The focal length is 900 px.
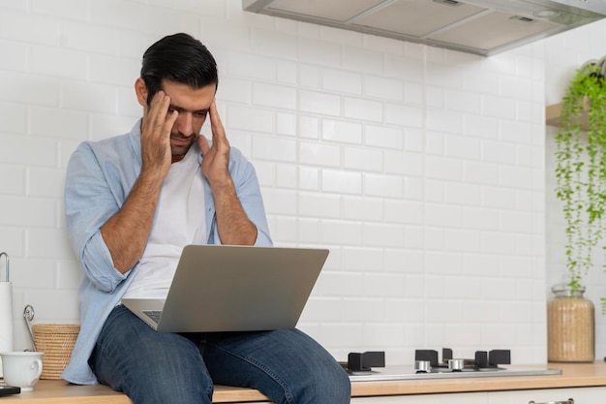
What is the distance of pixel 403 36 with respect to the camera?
3.54 metres

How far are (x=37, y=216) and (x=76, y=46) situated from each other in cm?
56

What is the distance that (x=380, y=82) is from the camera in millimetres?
3521

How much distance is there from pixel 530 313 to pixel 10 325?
7.32ft

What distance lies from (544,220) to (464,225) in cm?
45

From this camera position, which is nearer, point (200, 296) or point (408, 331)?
point (200, 296)

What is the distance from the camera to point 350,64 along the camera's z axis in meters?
3.45

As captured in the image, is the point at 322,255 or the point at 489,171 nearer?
the point at 322,255

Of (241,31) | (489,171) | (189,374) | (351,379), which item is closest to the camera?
(189,374)

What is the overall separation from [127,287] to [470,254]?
170 centimetres

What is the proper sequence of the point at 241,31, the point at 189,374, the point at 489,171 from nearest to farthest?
the point at 189,374 → the point at 241,31 → the point at 489,171

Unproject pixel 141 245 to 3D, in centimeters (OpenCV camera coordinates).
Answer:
(-44, 12, 244)

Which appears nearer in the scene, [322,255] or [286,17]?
[322,255]

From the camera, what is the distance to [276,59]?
328 centimetres

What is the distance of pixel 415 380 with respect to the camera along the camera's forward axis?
2.79 meters

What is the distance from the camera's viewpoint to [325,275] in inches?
131

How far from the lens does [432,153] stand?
3633mm

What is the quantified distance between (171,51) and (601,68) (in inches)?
87.9

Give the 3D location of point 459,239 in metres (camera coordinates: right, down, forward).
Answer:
(0.64, 0.15, 3.69)

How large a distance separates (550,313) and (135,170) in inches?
83.8

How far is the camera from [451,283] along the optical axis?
3.65 m

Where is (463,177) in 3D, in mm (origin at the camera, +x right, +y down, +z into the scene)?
(661, -100, 3719)

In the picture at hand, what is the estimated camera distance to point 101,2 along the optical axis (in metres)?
2.93
